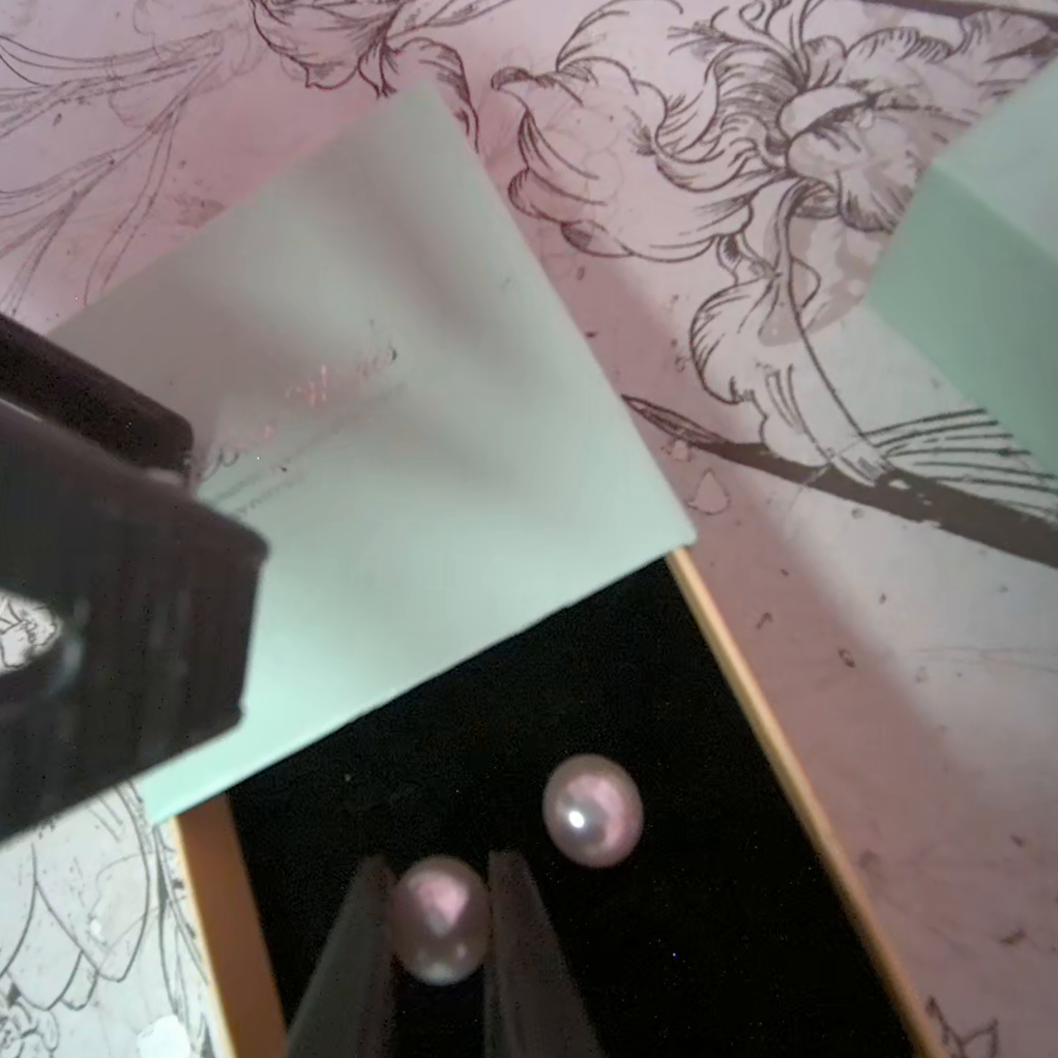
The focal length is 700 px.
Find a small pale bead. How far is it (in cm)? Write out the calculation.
Location: (590, 791)
Edge pixels: (544, 811), (643, 811)
Apparent size = 643 − 544 = 99 px
Physical size ≈ 1.4 cm
Depth = focal length × physical size / apparent size = 700 × 1.4 / 99 = 9.9 cm
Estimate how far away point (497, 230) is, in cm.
11.2
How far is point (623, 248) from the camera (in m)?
0.14
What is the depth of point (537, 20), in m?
0.16
